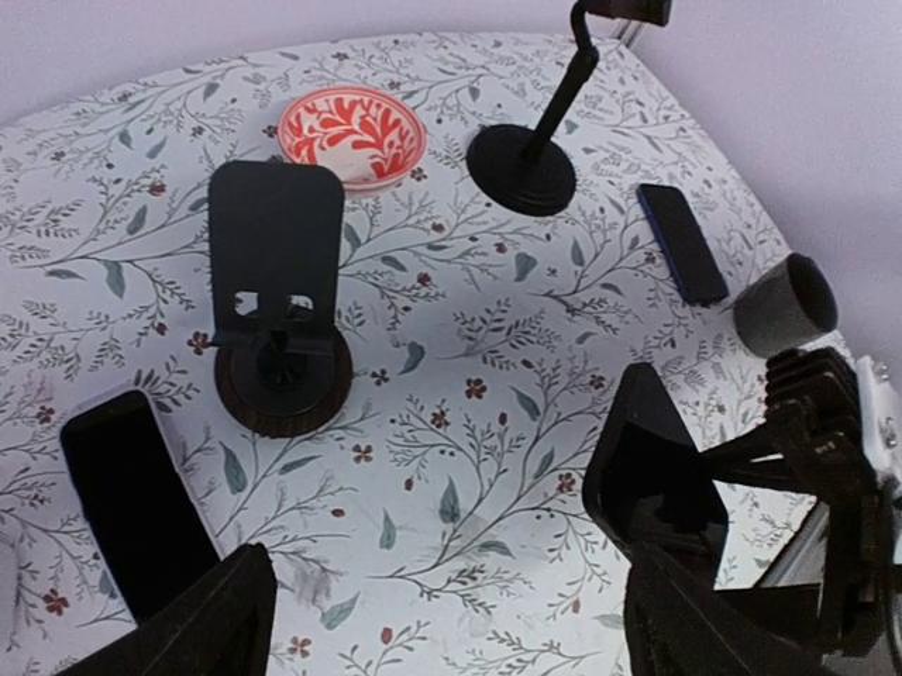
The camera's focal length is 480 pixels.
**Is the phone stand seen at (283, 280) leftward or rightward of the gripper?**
left

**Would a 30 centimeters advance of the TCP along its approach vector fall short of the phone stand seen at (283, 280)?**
No.

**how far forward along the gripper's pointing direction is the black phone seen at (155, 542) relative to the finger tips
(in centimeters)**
9.2

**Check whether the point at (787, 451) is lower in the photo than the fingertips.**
No.

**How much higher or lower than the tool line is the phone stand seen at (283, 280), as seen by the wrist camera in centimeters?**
0.9 up

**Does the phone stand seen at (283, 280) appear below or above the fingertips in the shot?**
Above.

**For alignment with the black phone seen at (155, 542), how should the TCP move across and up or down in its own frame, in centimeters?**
17.3 to the left, 12.5 down

